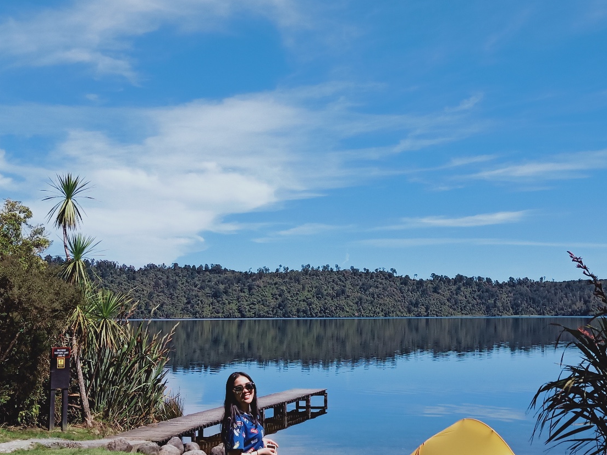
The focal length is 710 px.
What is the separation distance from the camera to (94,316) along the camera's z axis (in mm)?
21529

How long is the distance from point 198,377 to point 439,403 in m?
16.7

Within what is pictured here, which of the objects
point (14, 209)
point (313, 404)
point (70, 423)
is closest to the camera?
point (70, 423)

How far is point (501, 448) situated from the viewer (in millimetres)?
7978

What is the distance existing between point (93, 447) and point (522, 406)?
22929 millimetres

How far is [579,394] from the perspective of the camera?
13.2m

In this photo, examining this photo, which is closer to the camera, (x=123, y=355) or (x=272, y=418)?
(x=123, y=355)

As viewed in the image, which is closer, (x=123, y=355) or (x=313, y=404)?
(x=123, y=355)

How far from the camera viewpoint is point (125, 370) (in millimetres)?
21539

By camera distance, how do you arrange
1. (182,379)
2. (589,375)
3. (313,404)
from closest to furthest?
(589,375)
(313,404)
(182,379)

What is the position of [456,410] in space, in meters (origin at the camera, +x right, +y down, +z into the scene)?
(7.29, 8.72, 32.92)

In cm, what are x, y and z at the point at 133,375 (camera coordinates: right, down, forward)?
(-501, 447, 2184)

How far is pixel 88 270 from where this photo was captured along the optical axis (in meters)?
24.9

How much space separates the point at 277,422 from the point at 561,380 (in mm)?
17781

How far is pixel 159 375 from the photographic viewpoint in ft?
75.2

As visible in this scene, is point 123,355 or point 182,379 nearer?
point 123,355

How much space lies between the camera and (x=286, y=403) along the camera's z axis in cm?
3019

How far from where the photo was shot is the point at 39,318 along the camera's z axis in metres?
17.8

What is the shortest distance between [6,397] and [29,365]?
932 mm

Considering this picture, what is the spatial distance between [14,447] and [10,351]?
391cm

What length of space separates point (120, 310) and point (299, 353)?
44766 millimetres

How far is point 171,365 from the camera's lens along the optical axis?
5341cm

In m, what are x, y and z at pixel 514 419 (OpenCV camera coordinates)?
(9.04, 8.24, 29.38)
